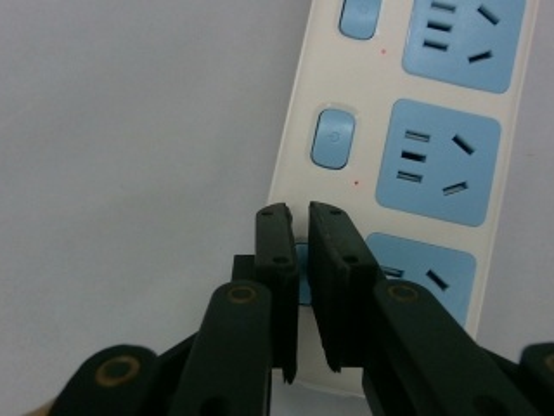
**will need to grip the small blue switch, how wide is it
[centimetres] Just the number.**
1.1

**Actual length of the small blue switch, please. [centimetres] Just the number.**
1.8

